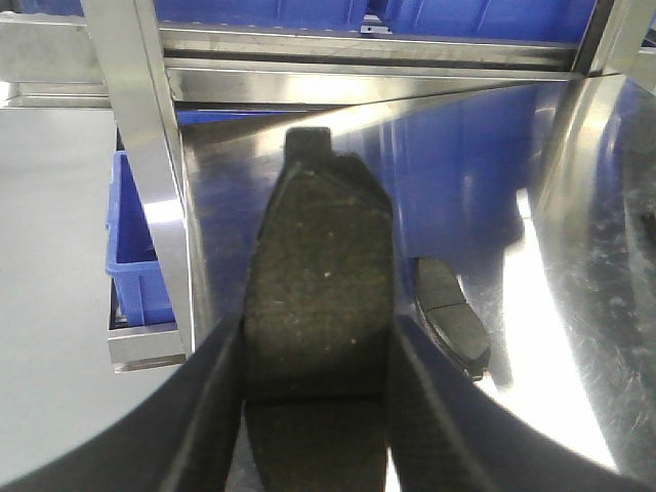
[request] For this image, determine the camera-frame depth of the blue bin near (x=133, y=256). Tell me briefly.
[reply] Roughly 88.2 cm.
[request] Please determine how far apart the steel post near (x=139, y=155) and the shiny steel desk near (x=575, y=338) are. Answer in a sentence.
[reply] The distance is about 48.1 cm.
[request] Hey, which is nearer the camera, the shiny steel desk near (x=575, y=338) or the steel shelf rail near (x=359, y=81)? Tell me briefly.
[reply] Should be the shiny steel desk.
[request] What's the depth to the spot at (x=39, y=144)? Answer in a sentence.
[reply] It's 205.5 cm away.
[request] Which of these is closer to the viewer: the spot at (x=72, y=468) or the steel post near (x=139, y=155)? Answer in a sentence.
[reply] The spot at (x=72, y=468) is closest.
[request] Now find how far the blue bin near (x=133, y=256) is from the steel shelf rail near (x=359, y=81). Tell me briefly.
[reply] Roughly 50.5 cm in a straight line.
